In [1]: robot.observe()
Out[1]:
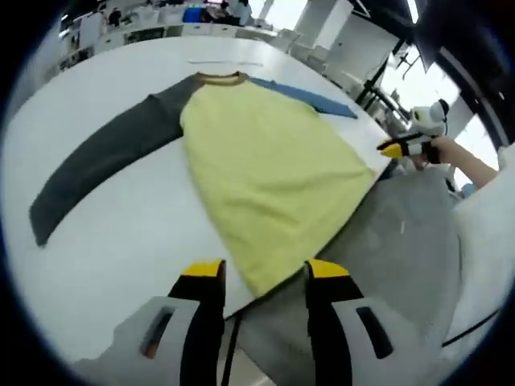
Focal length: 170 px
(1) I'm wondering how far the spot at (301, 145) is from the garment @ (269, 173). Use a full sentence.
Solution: The direct distance between the garment @ (269, 173) and the spot at (301, 145) works out to 10.7cm.
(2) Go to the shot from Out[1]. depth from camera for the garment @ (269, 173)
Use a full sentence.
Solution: The image puts the garment @ (269, 173) at a depth of 23.7cm.
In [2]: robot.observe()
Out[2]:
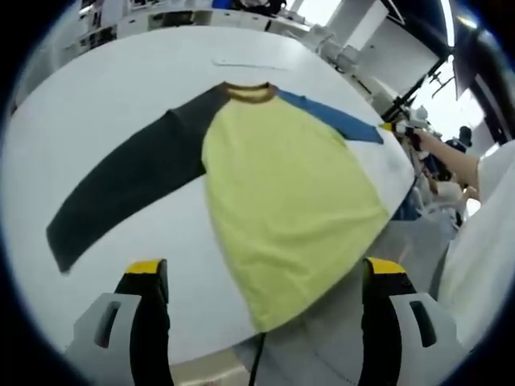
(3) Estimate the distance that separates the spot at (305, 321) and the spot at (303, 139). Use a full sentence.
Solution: The Euclidean distance from the spot at (305, 321) to the spot at (303, 139) measures 33.1cm.
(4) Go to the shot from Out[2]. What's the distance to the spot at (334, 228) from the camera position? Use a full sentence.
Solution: In camera coordinates, the spot at (334, 228) has a depth of 26.6cm.
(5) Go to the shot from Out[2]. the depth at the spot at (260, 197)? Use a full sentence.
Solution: From the lens, the spot at (260, 197) is about 24.3cm away.
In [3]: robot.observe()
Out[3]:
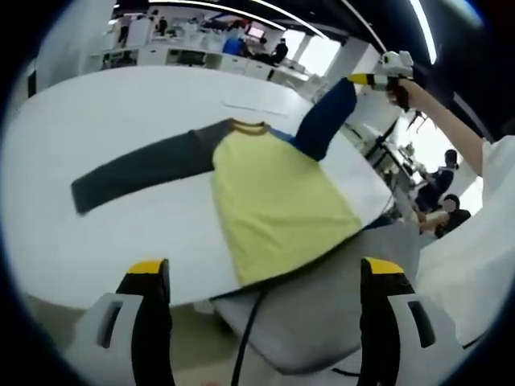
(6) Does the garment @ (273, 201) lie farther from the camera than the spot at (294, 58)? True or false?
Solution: False
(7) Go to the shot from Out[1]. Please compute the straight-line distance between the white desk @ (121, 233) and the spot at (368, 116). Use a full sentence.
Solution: The distance of the white desk @ (121, 233) from the spot at (368, 116) is about 94.7cm.
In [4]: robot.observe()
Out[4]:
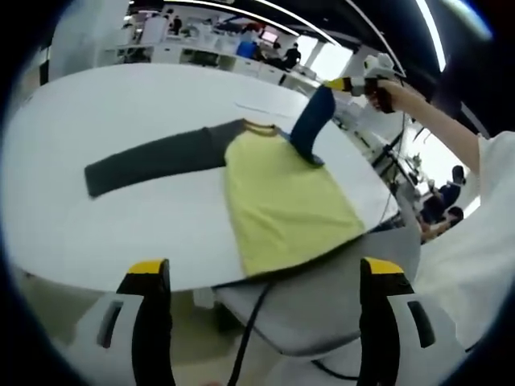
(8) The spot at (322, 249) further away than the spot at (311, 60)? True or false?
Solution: False
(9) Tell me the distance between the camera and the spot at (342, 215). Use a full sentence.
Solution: The range from the camera to the spot at (342, 215) is 42.3cm.
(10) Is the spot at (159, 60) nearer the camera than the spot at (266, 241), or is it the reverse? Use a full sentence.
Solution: Of the spot at (159, 60) and the spot at (266, 241), the one in front from the camera's view is the spot at (266, 241).
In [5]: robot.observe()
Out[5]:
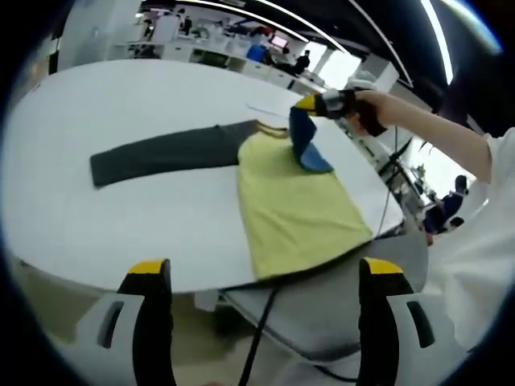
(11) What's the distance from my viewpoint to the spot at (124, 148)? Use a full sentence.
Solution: The estimated depth of the spot at (124, 148) from the camera is 24.7cm.
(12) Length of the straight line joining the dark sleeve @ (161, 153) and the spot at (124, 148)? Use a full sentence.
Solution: The segment joining the dark sleeve @ (161, 153) and the spot at (124, 148) has a length of 8.6cm.
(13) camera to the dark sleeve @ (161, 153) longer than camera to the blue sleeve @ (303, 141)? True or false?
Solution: False
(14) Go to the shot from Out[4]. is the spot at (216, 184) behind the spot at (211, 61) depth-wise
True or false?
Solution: False
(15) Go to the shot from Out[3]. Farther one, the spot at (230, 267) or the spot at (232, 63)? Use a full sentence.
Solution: Of the spot at (230, 267) and the spot at (232, 63), the one with the larger depth is the spot at (232, 63).
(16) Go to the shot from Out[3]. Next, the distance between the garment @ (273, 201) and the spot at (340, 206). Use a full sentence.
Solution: The real-world distance between the garment @ (273, 201) and the spot at (340, 206) is approximately 20.7cm.
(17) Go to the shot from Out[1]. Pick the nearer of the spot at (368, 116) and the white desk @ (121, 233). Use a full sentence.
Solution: Looking at the spot at (368, 116) and the white desk @ (121, 233), what sits nearer the lens is the white desk @ (121, 233).
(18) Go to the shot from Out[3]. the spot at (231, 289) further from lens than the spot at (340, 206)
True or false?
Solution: False
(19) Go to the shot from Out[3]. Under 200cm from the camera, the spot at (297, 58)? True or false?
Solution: False
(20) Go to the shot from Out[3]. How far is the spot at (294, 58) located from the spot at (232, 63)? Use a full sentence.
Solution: The segment joining the spot at (294, 58) and the spot at (232, 63) has a length of 469.2cm.
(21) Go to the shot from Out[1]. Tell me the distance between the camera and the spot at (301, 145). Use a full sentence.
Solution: The distance from the camera to the spot at (301, 145) is 30.1cm.
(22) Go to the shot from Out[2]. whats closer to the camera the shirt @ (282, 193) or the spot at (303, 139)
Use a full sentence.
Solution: Looking at the shirt @ (282, 193) and the spot at (303, 139), the camera sits closer to the shirt @ (282, 193).
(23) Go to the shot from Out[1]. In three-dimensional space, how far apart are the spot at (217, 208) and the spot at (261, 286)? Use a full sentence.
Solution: The spot at (217, 208) and the spot at (261, 286) sit about 9.5cm from each other.
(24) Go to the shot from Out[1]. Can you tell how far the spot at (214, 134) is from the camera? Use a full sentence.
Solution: The spot at (214, 134) lies at roughly 23.9cm from the camera.
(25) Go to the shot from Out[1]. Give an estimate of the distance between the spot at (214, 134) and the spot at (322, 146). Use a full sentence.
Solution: A string stretched from the spot at (214, 134) to the spot at (322, 146) would measure 21.1cm.
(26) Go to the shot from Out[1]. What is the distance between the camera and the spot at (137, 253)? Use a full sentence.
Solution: Looking through the camera, the spot at (137, 253) is about 12.6cm away.
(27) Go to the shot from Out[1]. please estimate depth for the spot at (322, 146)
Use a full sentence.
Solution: The spot at (322, 146) has a depth from the camera of 32.6cm.
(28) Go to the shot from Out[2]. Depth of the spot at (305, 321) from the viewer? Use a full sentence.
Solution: The camera is separated from the spot at (305, 321) by 19.3cm.
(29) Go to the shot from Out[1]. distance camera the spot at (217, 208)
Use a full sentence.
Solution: The image puts the spot at (217, 208) at a depth of 18.2cm.
